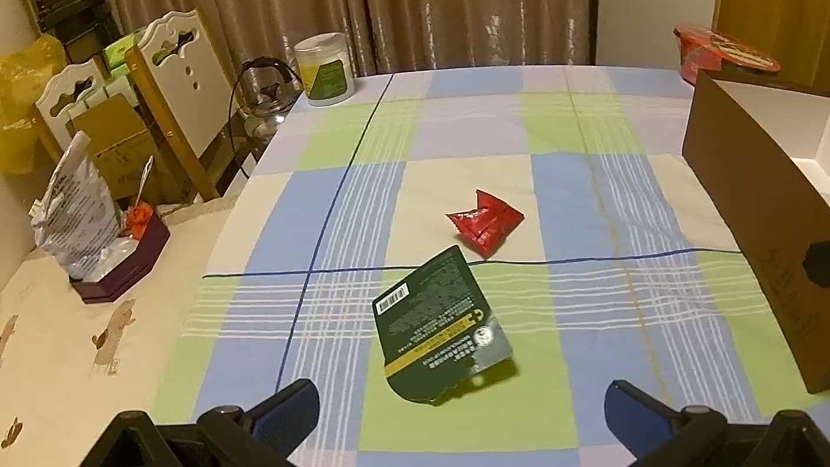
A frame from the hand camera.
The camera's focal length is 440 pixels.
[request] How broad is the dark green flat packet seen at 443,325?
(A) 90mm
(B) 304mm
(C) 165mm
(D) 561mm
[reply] A
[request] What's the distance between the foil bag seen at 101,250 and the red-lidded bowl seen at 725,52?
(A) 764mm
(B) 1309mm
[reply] B
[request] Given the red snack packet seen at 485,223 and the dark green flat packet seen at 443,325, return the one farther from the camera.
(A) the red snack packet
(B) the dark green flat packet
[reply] A
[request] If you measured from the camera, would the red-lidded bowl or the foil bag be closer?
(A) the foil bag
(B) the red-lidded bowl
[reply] B
